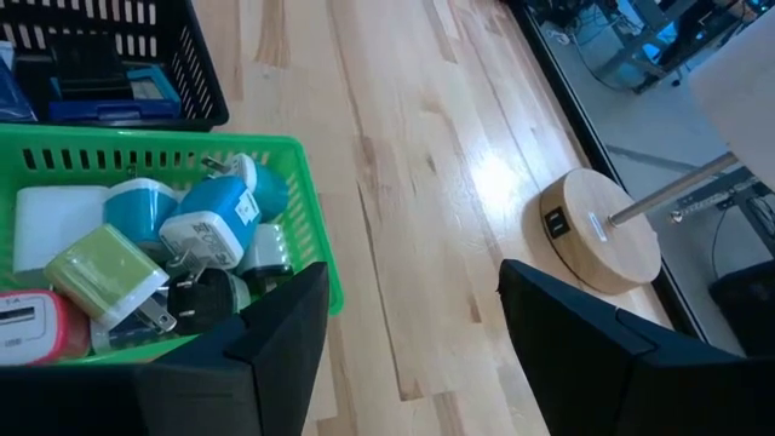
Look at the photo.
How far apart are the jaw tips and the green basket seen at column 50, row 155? 19.6cm
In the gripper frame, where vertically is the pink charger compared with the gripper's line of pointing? 3.5cm down
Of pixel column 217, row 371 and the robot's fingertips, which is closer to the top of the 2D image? the robot's fingertips
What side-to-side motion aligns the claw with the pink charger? 13.9cm to the left
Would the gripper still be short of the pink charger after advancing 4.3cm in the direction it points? no
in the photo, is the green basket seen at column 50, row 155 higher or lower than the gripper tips higher
